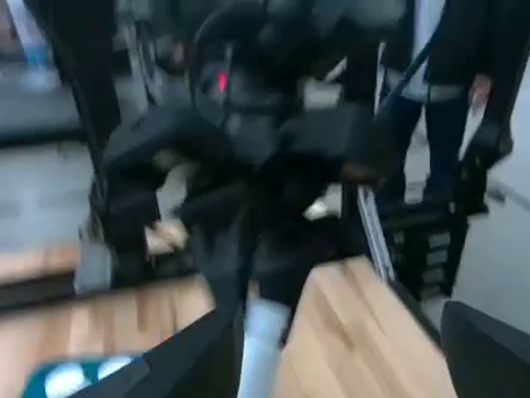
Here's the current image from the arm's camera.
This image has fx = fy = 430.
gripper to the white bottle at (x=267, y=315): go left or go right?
left
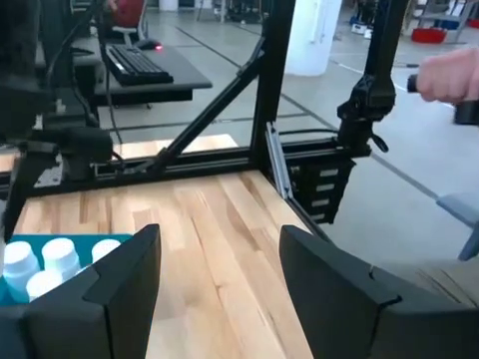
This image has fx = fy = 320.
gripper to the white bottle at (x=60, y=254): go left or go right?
left
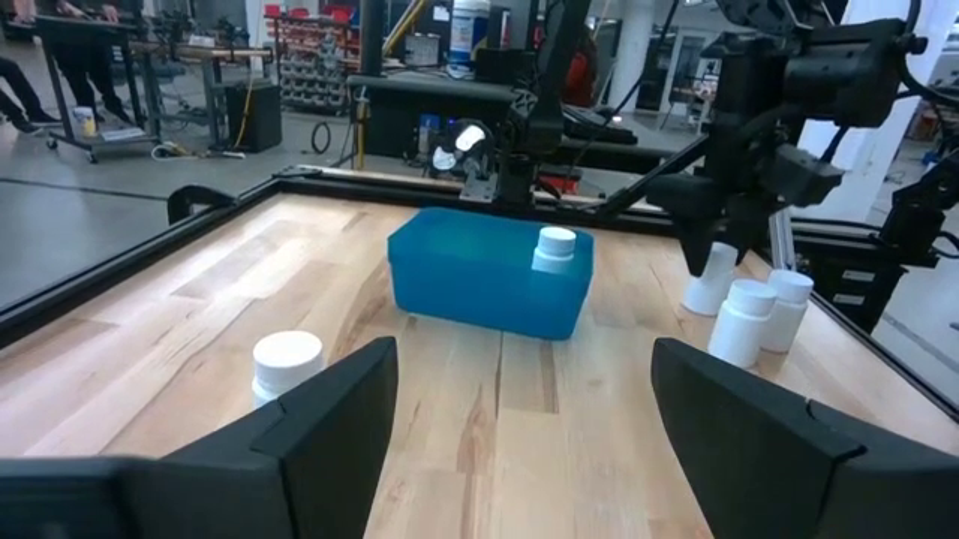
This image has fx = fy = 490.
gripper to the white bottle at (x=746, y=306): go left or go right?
right
